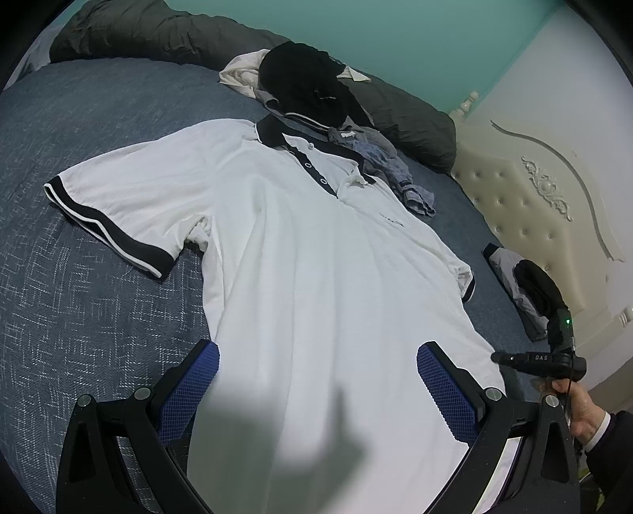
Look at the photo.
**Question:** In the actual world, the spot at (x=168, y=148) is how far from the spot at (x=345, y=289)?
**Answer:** Approximately 0.262 m.

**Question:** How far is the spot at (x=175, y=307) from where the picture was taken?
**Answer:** Roughly 0.154 m from the viewpoint.

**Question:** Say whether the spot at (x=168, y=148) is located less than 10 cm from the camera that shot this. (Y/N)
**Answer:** N.

